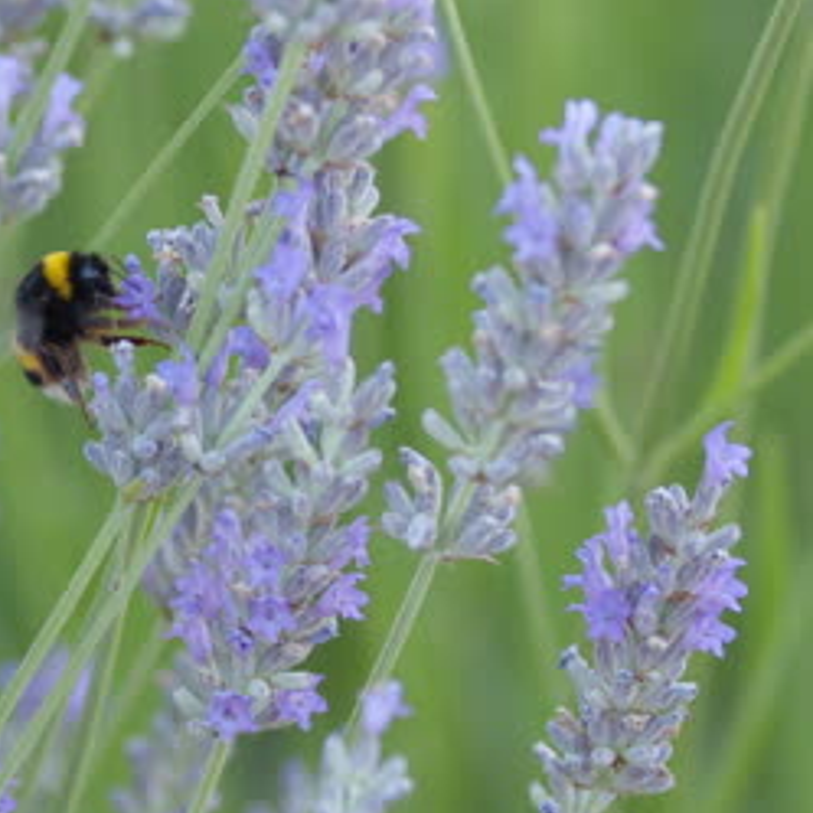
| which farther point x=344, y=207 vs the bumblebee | The bumblebee. |
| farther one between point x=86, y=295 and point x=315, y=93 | Point x=86, y=295. |
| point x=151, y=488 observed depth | 28.8 centimeters. |
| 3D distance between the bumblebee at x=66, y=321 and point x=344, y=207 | 9.3 centimeters. |
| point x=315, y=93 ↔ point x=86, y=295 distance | 9.9 centimeters. |
